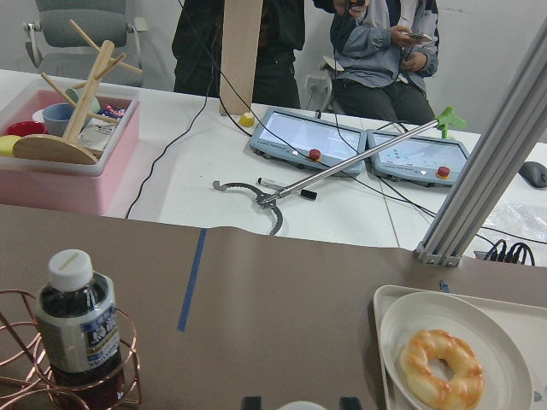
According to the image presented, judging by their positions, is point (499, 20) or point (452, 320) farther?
point (499, 20)

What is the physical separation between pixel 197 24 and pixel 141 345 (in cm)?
116.1

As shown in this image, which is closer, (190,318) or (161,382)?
(161,382)

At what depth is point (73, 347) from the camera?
1.079ft

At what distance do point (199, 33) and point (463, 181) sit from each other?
108.0 cm

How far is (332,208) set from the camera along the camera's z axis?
914mm

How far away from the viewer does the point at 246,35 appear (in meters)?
1.039

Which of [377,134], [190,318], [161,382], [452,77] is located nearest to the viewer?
[161,382]

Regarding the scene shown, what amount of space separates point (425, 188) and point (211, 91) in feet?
2.671

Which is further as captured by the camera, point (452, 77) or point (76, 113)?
point (452, 77)

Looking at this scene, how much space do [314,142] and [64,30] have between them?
1.685 m

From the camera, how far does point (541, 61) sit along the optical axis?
0.455 meters

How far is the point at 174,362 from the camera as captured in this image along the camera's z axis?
482 millimetres

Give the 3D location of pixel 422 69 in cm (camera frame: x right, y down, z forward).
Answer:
(74.4, -69.0, 198.9)

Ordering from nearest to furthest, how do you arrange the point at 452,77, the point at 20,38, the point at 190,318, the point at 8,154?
the point at 190,318 < the point at 8,154 < the point at 20,38 < the point at 452,77

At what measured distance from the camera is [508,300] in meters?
0.637

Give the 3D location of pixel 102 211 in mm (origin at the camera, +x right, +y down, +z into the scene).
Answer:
(-338, 8, 787)

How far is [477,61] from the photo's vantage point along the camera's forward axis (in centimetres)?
240.4

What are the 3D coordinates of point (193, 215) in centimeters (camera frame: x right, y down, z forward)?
(-16.8, 1.8, 83.3)

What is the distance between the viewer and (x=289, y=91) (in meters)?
1.405

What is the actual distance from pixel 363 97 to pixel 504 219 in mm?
1089

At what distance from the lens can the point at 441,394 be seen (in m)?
0.465

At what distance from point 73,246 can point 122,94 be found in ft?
1.518
